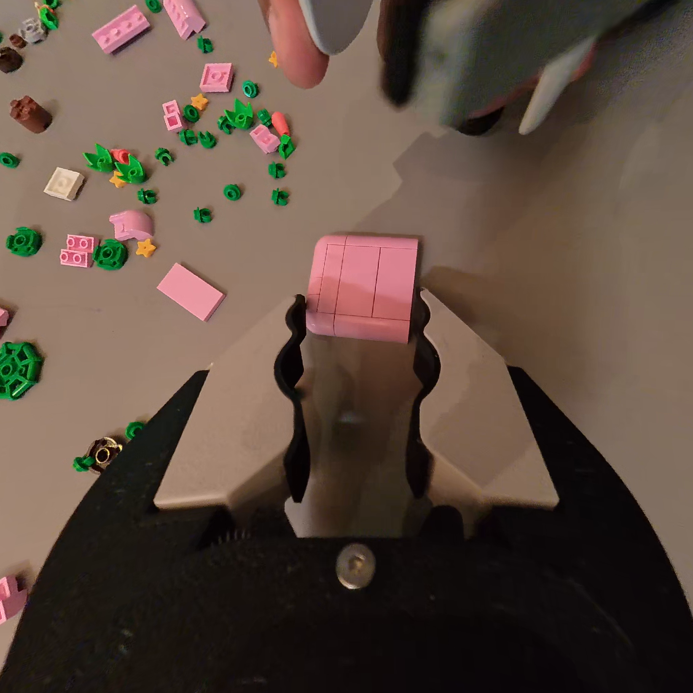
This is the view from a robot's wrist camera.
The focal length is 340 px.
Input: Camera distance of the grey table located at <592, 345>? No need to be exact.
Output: Depth: 13 cm.
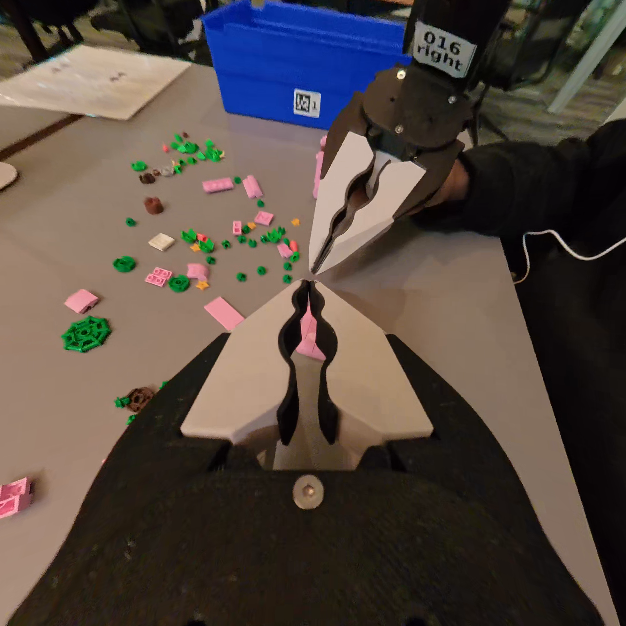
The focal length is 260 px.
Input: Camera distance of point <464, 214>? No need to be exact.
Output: Depth: 30 cm.
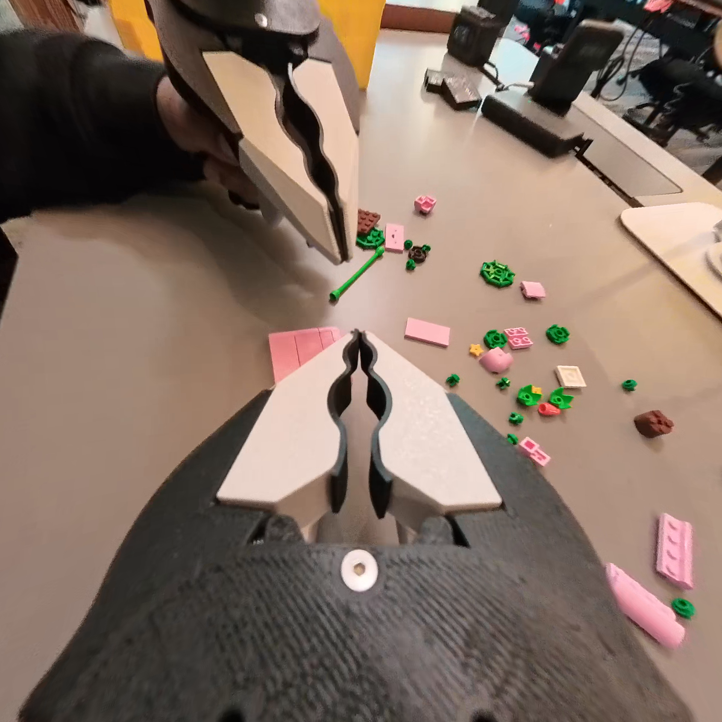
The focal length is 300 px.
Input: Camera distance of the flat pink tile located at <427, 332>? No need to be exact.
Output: Depth: 22 cm.
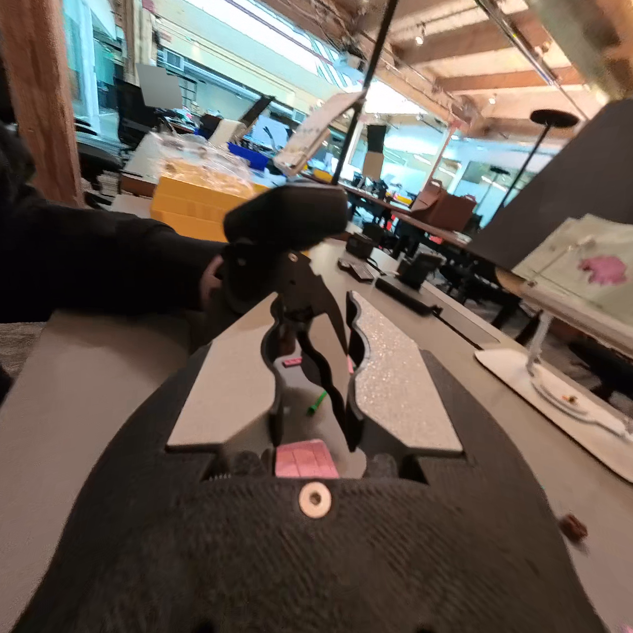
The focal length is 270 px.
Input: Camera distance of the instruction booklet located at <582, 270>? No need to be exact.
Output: Depth: 34 cm.
